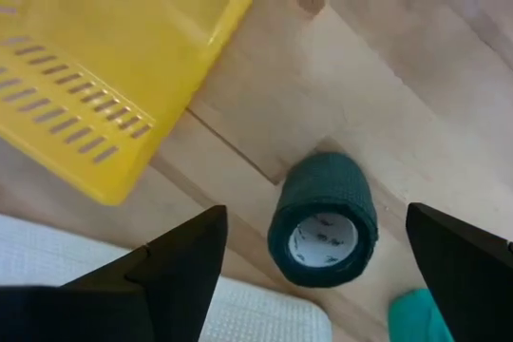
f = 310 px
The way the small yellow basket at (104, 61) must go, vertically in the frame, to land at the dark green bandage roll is down.
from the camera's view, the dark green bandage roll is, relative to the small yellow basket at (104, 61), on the right.
